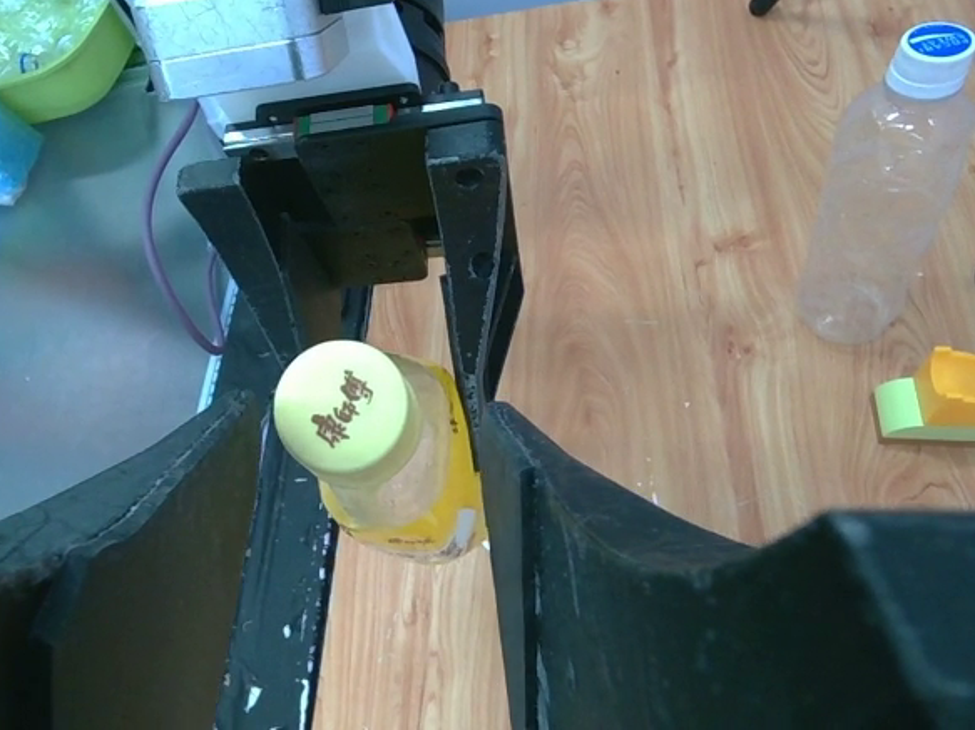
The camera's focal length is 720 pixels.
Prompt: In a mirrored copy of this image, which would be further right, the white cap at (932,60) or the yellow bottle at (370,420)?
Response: the yellow bottle

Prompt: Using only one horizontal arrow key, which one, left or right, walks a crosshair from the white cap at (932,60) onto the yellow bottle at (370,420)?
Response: left

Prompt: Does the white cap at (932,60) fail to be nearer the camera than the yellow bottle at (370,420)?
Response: yes

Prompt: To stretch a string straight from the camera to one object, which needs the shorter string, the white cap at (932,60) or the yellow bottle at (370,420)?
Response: the yellow bottle

